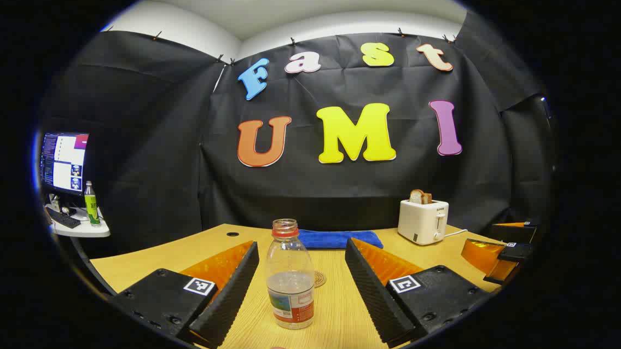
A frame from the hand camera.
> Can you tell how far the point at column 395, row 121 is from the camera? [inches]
27.4 in.
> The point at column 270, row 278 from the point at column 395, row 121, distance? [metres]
0.799 m.
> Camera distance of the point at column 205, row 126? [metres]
0.843 m.
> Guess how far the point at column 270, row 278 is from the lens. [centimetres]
15.4 cm.
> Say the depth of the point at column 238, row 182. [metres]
0.766 m.
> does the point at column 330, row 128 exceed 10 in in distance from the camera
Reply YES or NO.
YES.
